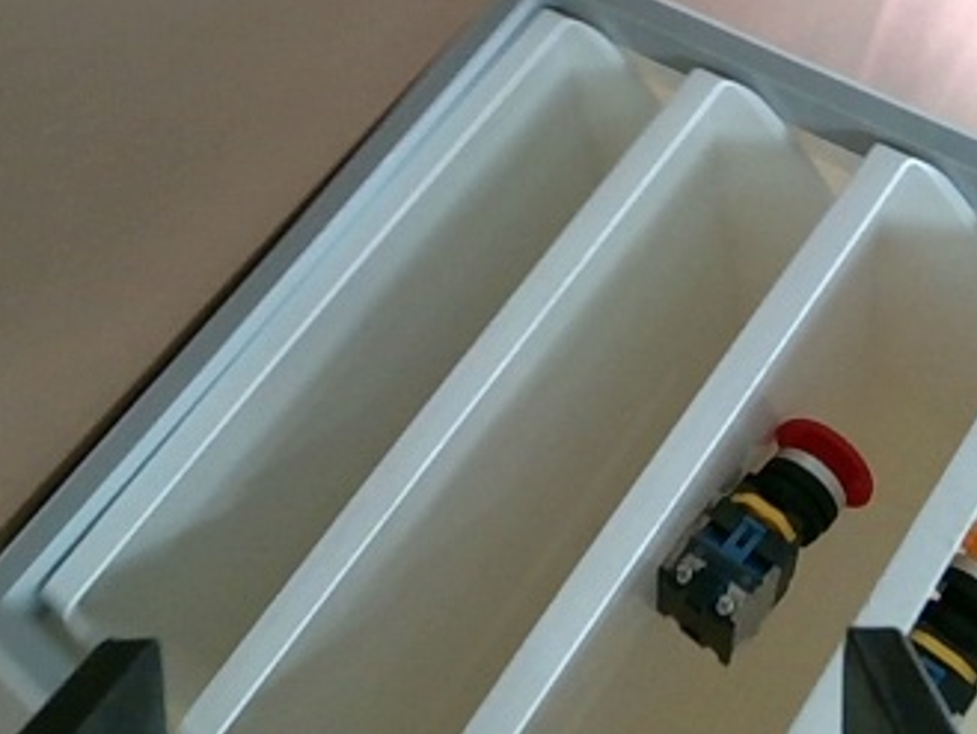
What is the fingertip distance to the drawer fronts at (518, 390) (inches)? Roughly 7.1 in.
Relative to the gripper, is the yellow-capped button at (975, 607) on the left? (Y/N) N.
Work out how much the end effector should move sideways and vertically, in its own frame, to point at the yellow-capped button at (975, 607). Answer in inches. 5.0 in right / 2.6 in down.
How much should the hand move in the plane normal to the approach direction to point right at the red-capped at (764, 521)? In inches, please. 2.6 in right / 1.9 in down.
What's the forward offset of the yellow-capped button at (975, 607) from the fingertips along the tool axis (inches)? Roughly 6.8 in.
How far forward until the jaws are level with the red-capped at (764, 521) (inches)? Roughly 7.5 in.
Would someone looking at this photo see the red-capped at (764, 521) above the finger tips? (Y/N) Y.
